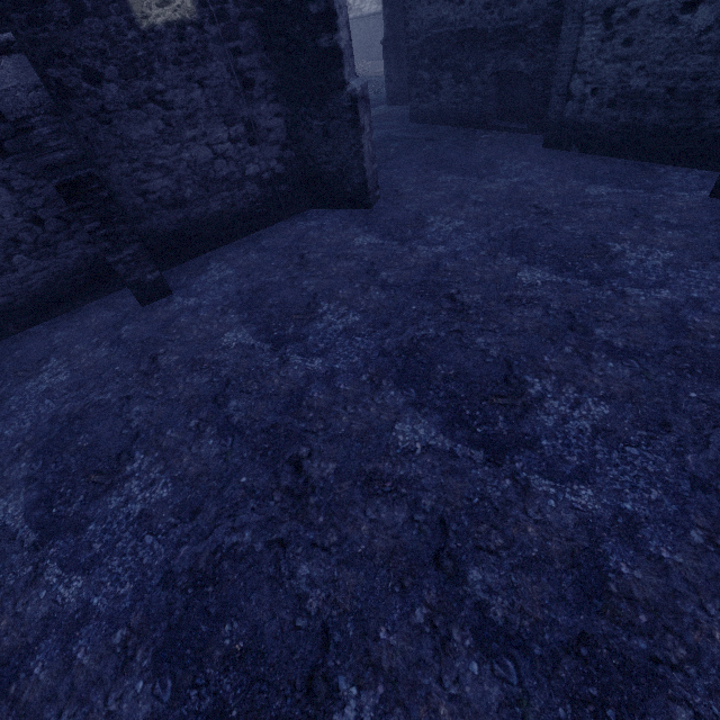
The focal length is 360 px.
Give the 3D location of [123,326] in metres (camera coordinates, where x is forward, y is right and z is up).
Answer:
(6.50, -4.27, 0.60)

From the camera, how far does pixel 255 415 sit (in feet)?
14.6

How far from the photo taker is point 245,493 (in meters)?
3.72

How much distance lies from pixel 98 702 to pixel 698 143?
11.5 meters

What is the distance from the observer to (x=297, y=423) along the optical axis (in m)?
4.25

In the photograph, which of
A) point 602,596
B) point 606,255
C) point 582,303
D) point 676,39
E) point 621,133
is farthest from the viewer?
point 621,133

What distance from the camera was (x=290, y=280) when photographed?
21.8 ft

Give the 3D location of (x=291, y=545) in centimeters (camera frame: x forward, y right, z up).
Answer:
(327, -62, -168)

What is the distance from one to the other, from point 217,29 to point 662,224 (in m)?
8.28

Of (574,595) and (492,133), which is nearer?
(574,595)

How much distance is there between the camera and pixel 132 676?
278 centimetres

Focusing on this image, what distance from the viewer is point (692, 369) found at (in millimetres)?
3861

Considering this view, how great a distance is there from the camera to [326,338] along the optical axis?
529cm

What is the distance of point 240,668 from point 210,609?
1.72ft

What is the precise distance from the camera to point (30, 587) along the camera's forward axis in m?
3.40

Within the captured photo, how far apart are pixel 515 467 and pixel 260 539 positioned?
2500 mm

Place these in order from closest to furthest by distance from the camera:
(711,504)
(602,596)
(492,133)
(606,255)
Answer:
(602,596) → (711,504) → (606,255) → (492,133)

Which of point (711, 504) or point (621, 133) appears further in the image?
point (621, 133)

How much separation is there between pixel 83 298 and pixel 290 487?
6.59 m

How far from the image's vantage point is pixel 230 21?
20.9 ft

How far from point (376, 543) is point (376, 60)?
124 ft

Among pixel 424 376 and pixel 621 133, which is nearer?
pixel 424 376

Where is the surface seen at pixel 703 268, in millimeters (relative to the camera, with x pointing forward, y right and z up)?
(4969, 4744, 1265)
